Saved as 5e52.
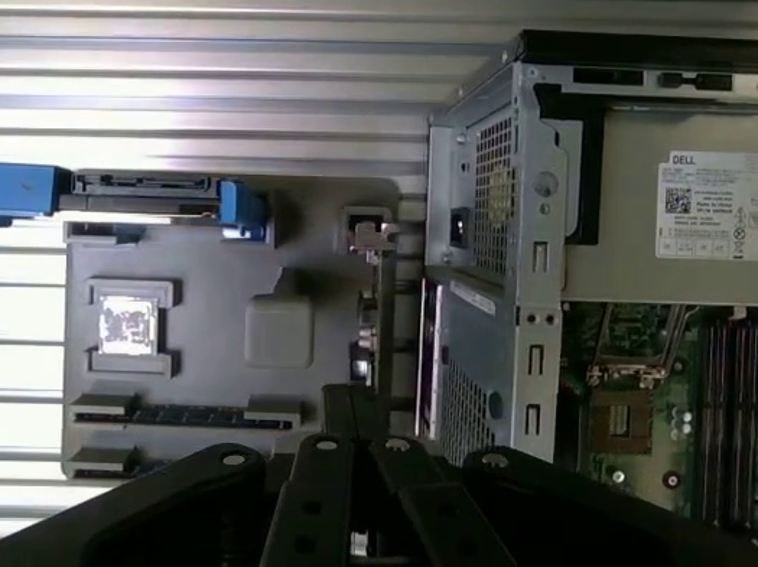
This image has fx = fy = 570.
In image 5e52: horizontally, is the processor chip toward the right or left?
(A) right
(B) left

B

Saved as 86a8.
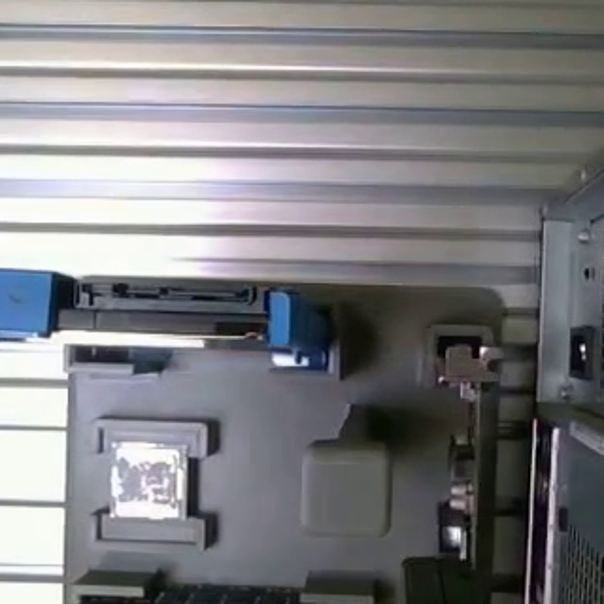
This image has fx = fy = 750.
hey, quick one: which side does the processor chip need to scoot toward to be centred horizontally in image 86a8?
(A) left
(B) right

B

